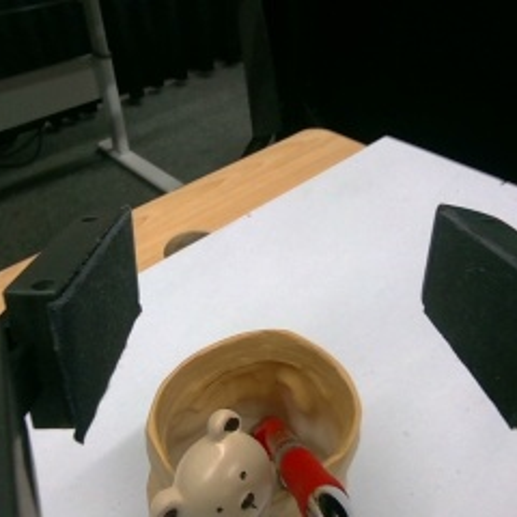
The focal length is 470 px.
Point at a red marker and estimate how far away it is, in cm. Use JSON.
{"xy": [315, 487], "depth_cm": 10.6}
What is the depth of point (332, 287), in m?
0.321
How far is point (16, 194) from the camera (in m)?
1.658
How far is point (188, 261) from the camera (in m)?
0.346
